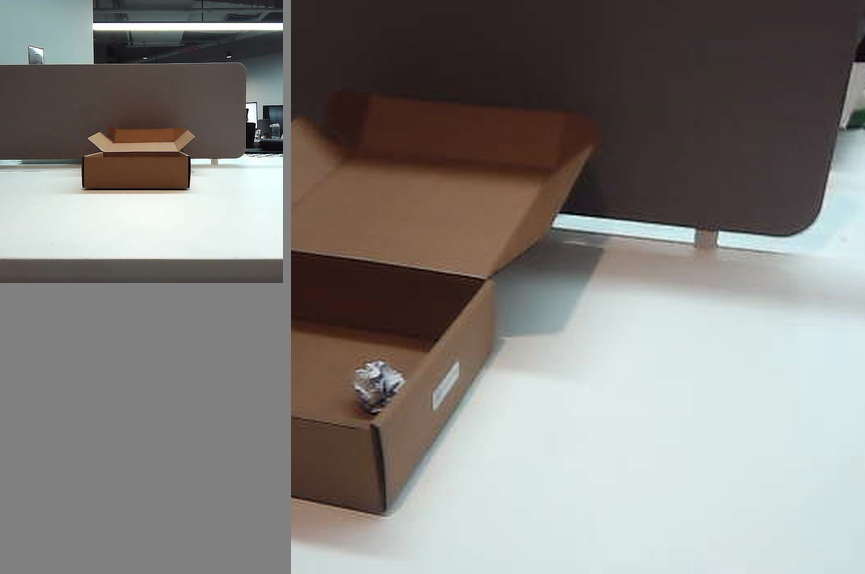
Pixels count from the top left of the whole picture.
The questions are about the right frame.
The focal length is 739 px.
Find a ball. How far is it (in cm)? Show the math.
Location: (376, 385)
Edges: (358, 398), (392, 369)
Apparent size = √((392 - 358)² + (398 - 369)²) = 45 px
Real size ≈ 3.0 cm
Depth = focal length × real size / apparent size = 739 × 3.0 / 45 = 49.3 cm
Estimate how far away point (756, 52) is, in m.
0.637
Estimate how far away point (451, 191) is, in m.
0.650
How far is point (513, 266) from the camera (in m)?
0.698
